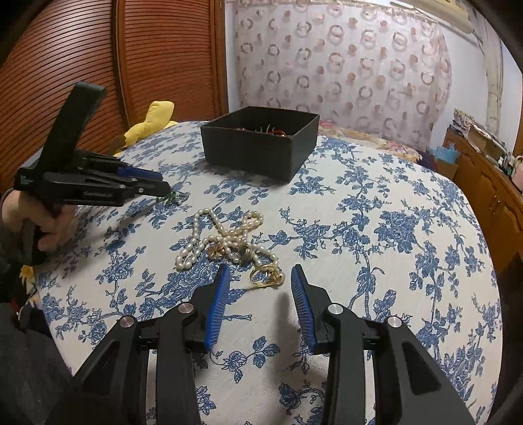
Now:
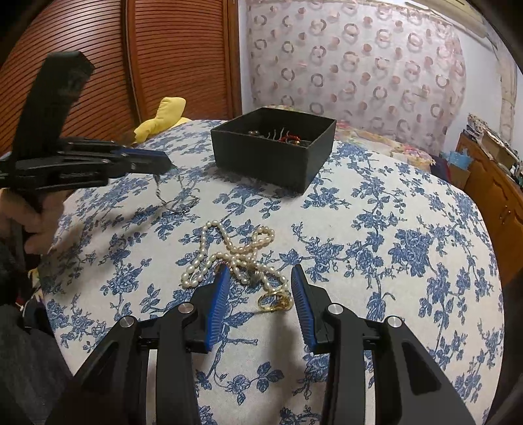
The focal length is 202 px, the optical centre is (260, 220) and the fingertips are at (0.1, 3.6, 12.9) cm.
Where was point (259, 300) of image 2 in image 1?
[251, 277]
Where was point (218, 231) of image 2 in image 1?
[210, 218]
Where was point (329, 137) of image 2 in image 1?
[313, 131]
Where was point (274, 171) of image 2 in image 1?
[261, 164]
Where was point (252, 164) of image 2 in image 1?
[240, 158]
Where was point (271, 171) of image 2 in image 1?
[258, 164]
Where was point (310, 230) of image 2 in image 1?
[297, 213]
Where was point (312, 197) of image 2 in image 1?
[298, 185]
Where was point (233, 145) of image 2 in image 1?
[222, 142]
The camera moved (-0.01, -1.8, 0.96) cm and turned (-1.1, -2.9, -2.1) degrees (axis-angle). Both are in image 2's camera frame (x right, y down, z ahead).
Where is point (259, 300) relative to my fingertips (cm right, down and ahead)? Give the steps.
In image 1: (251, 277)
Lens distortion: too large to triangulate
Depth by eye ≈ 13.7 cm
Right of the camera ≈ -0.1 cm
Down from the camera ≈ 5.8 cm
Offset = (right, down, depth) - fingertips = (-0.1, 5.8, 13.7) - (0.1, 3.6, 12.9) = (-0.2, 2.2, 0.8) cm
Between the fingers? no
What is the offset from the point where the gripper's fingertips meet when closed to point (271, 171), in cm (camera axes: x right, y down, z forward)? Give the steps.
In image 1: (258, 164)
Lens distortion: too large to triangulate
Depth by eye ≈ 22.3 cm
Right of the camera = (x - centre x) × depth / focal length = (271 - 260) × 22.3 / 202 = 1.2 cm
Down from the camera = (y - centre y) × depth / focal length = (171 - 220) × 22.3 / 202 = -5.4 cm
Offset = (right, down, depth) - fingertips = (1.2, -5.4, 22.3) - (0.1, 3.6, 12.9) = (1.1, -9.0, 9.4) cm
Between the fingers? no
